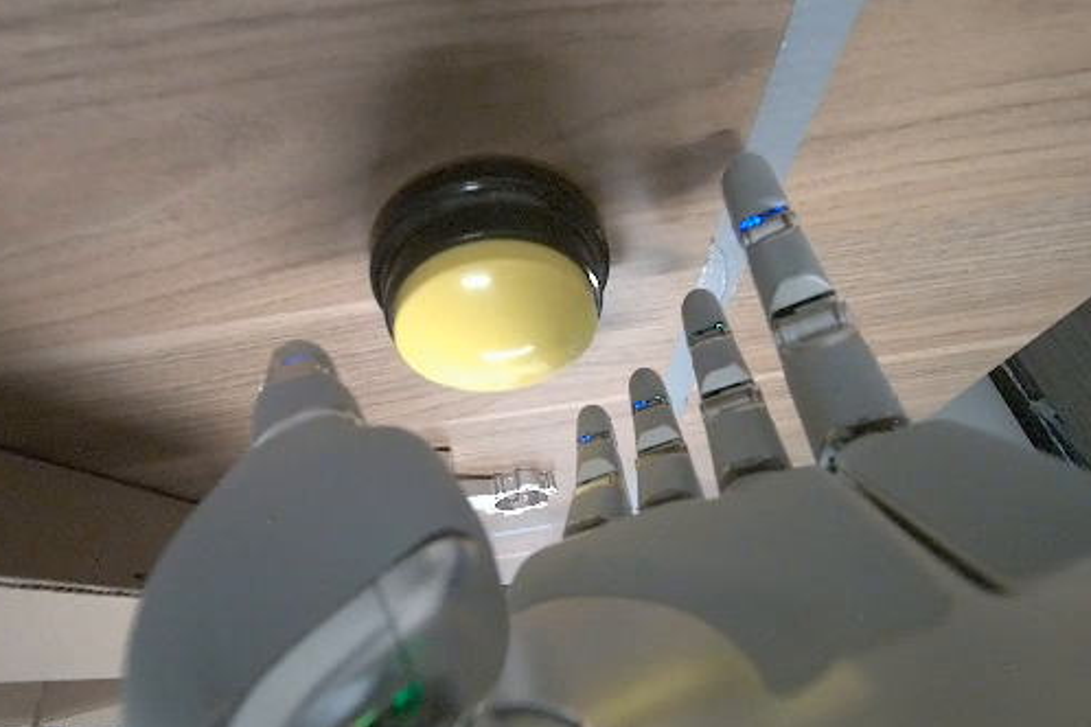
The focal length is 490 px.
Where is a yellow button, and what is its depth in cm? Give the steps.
Pixel: (494, 305)
Endpoints: (395, 315), (596, 315)
Span in the image = 596 - 395 = 201 px
Physical span ~ 6.8 cm
Distance from the camera = focal length * physical span / span in the image = 490 * 6.8 / 201 = 16.6 cm
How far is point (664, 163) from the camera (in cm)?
16.0
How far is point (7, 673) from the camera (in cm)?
21.6
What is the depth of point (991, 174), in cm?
18.1
